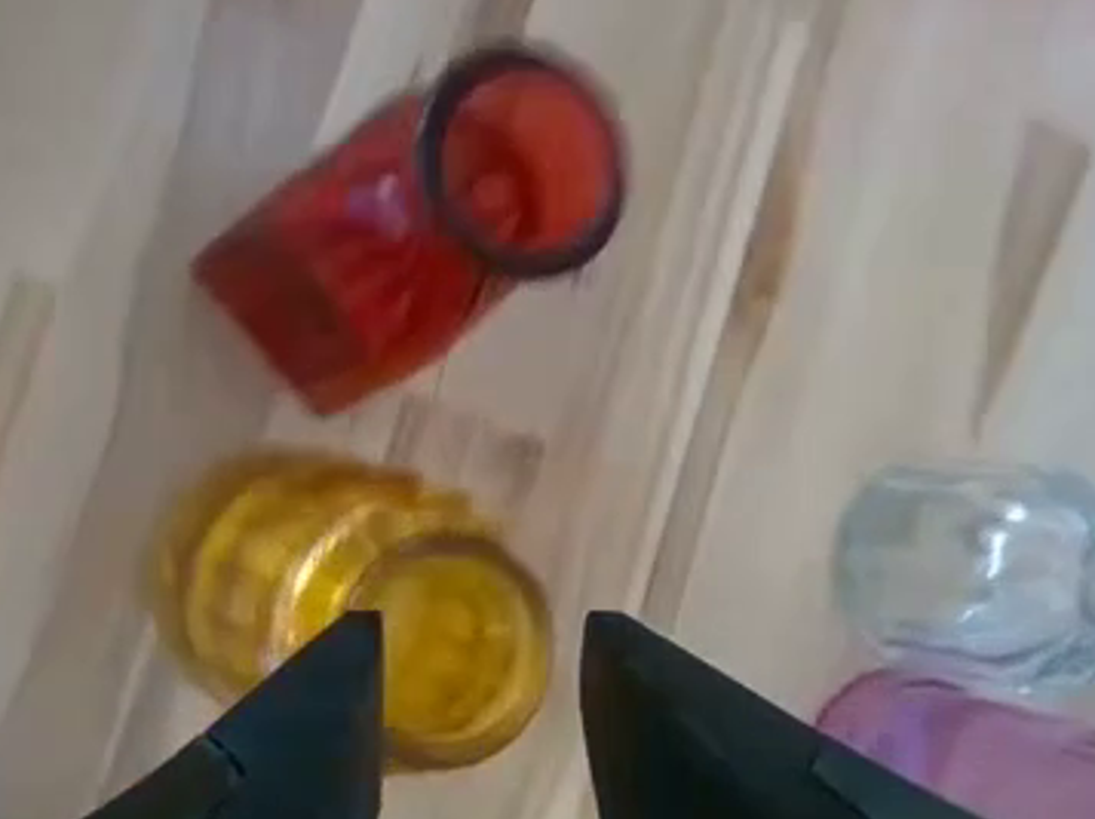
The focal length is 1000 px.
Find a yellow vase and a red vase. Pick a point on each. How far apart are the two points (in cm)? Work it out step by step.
Yellow vase: at (314, 535), depth ~ 16.5 cm
Red vase: at (455, 203), depth ~ 15.2 cm
Difference across the image ~ 5.6 cm
Depth difference = 16.5 - 15.2 = 1.3 cm
Distance = sqrt(difference across the image**2 + depth difference**2) = sqrt(5.6**2 + 1.3**2) = 5.7 cm
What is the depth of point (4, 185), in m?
0.229
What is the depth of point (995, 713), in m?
0.275
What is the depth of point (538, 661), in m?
0.153
